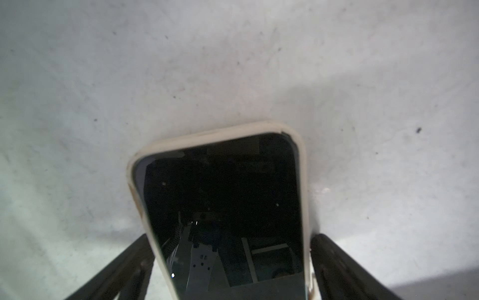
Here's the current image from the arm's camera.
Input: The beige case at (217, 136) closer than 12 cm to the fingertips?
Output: yes
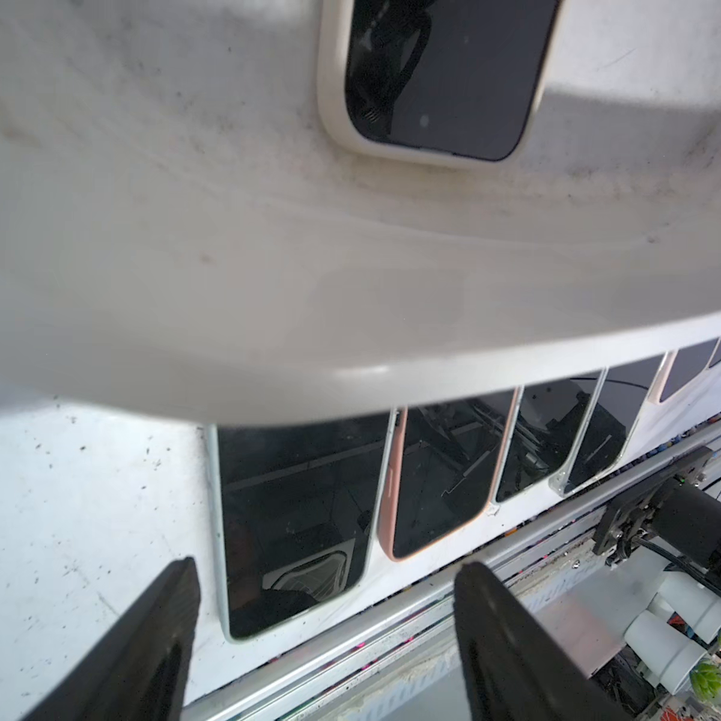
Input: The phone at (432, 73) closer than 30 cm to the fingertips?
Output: yes
